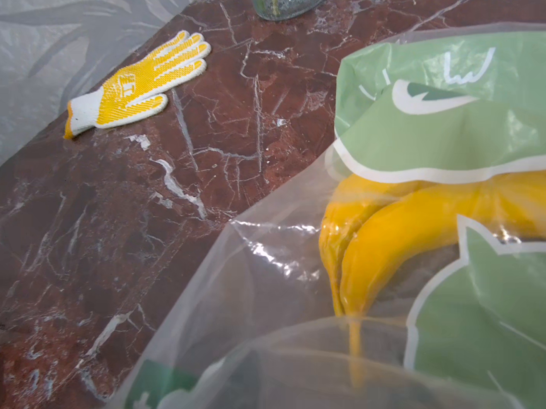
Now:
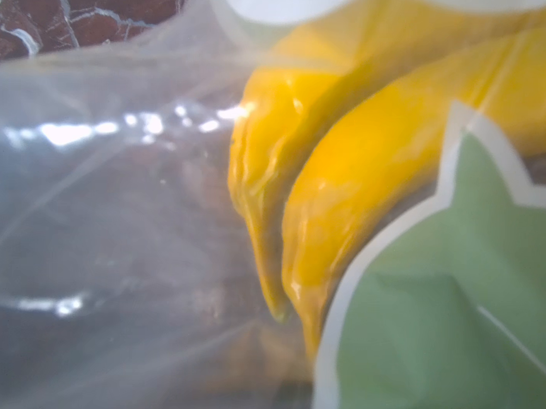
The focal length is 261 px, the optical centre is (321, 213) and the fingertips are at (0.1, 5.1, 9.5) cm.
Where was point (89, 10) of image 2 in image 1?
[204, 148]
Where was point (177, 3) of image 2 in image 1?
[257, 144]
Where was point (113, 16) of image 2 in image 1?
[219, 151]
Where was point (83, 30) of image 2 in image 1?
[201, 159]
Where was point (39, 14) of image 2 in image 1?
[174, 151]
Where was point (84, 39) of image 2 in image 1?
[201, 164]
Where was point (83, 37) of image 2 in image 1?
[200, 163]
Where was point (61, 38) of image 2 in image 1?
[187, 163]
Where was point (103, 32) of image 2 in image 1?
[213, 160]
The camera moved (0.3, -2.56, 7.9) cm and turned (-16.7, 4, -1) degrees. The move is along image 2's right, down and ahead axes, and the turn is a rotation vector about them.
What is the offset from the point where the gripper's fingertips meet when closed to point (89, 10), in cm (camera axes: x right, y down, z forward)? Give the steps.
Match in image 1: (204, 148)
Lens distortion: small
Corrected for the turn = (204, 148) rotated by (16.7, -4, 1) degrees = (166, 51)
Disparity in x = 166 - 89 = 77 px
Pixels from centre = 166 - 321 = -155 px
Depth = (focal length * move right - pixels from centre * move ahead) / disparity = (261 * 0.3 - (-155) * 7.9) / 77 = (78.3 - (-1224.5)) / 77 = 1302.8 / 77 = 16.9 cm
Right of the camera: about -15.1 cm
Down from the camera: about -12.3 cm
From the fingertips = (right, down, depth) - fingertips = (-15.1, -12.3, 16.9) - (0.1, 5.1, 9.5) = (-15.2, -17.4, 7.4) cm
Between the fingers? no
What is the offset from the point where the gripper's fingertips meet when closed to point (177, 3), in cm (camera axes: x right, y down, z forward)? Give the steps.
Match in image 1: (257, 144)
Lens distortion: small
Corrected for the turn = (257, 144) rotated by (16.7, -4, 1) degrees = (229, 49)
Disparity in x = 229 - 177 = 52 px
Pixels from centre = 229 - 321 = -92 px
Depth = (focal length * move right - pixels from centre * move ahead) / disparity = (261 * 0.3 - (-92) * 7.9) / 52 = (78.3 - (-726.8)) / 52 = 805.1 / 52 = 15.5 cm
Right of the camera: about -8.6 cm
Down from the camera: about -11.6 cm
From the fingertips = (right, down, depth) - fingertips = (-8.6, -11.6, 15.5) - (0.1, 5.1, 9.5) = (-8.7, -16.7, 6.0) cm
Between the fingers? no
